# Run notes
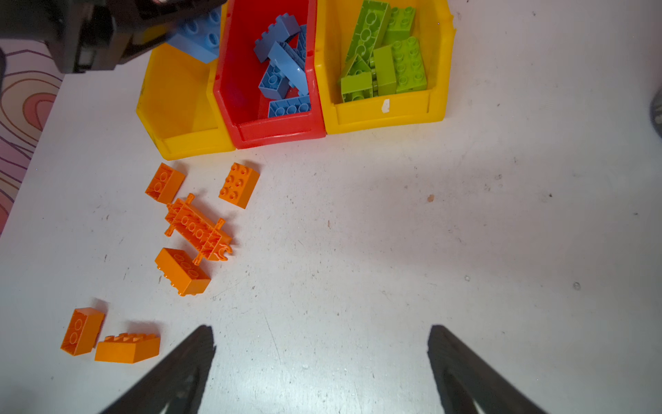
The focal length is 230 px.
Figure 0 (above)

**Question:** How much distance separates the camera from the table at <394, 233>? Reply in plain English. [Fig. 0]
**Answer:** It's roughly 9.5 inches from the lens.

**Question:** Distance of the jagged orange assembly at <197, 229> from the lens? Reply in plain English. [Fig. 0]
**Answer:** I'd say 11.5 inches.

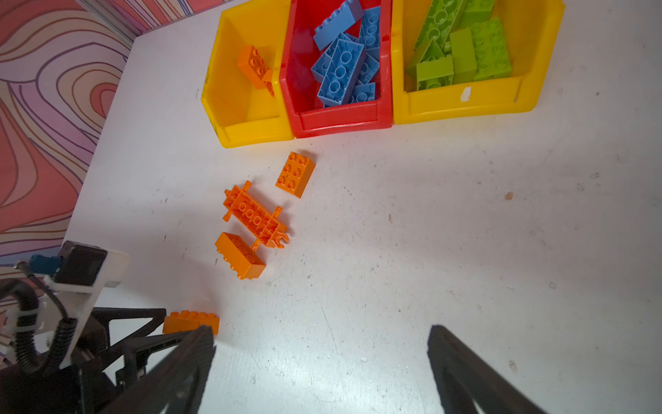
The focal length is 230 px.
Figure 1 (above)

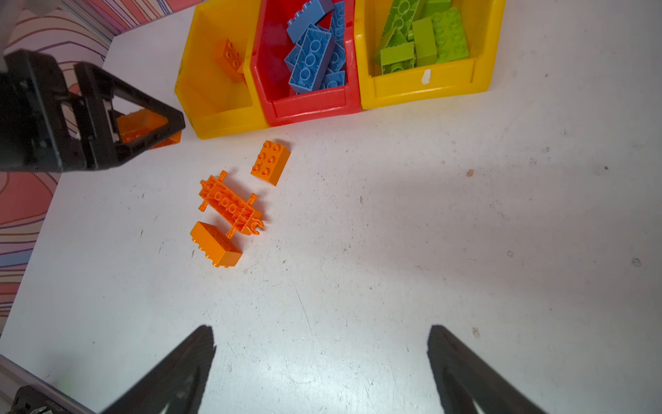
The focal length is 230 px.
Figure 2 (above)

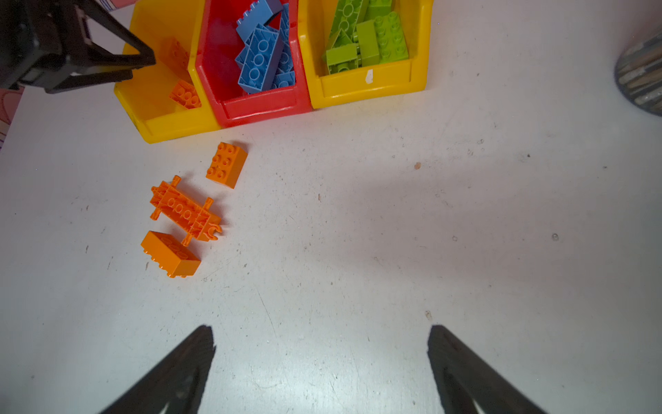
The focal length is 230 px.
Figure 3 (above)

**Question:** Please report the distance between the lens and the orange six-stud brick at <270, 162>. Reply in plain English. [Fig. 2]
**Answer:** Maybe 11.6 inches.

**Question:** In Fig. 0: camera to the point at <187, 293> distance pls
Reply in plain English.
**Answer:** Roughly 10.6 inches.

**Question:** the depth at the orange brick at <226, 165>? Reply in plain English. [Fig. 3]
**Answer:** Roughly 11.3 inches.

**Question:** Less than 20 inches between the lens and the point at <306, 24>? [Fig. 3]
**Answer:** yes

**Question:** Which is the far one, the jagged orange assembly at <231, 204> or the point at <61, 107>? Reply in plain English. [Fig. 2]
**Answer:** The jagged orange assembly at <231, 204> is further.

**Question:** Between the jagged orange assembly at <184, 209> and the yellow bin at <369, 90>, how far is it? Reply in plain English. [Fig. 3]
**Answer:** They're about 9.9 inches apart.

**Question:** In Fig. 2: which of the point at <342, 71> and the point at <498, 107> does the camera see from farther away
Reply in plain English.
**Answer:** The more distant is the point at <342, 71>.

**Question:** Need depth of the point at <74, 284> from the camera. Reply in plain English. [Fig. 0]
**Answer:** Its depth is about 14.4 inches.

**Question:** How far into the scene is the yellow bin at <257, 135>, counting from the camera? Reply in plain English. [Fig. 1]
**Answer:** Looks like 12.4 inches.

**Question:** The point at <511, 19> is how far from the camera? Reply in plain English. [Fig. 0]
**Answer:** The point at <511, 19> sits about 10.2 inches away.

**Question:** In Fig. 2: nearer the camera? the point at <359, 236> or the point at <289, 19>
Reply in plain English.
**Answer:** Pretty sure it's the point at <359, 236>.

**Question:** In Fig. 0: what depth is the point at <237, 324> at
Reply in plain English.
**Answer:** It's about 10.5 inches away.

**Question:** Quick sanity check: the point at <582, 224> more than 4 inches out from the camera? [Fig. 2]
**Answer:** yes

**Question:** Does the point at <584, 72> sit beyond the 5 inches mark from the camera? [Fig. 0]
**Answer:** yes

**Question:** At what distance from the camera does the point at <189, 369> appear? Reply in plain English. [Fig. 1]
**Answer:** Roughly 3.1 inches.

